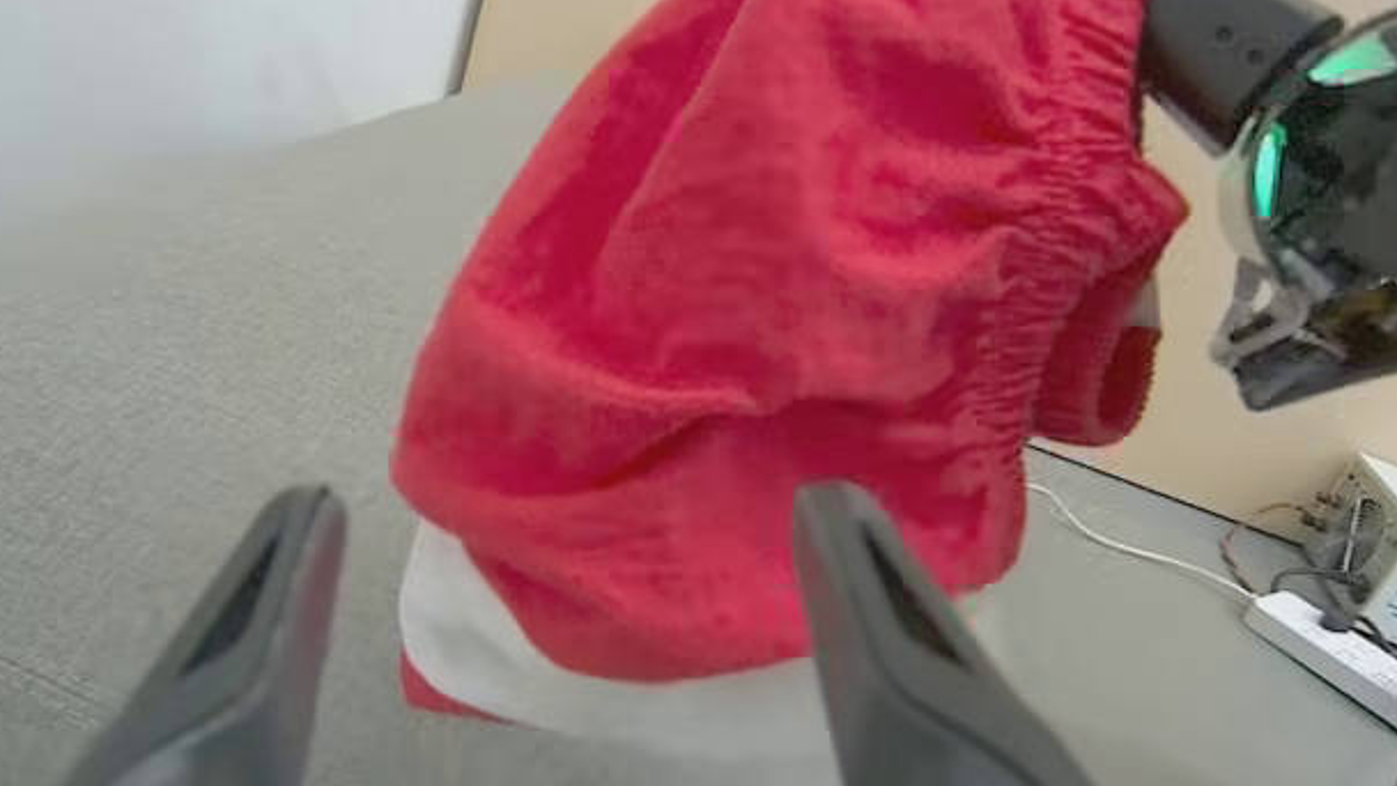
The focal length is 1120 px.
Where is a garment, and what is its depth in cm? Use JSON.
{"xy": [809, 242], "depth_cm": 15.7}
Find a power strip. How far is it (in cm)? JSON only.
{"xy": [1338, 649], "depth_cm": 130.6}
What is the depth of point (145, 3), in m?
0.88
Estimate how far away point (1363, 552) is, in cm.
140.3
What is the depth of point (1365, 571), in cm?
137.5
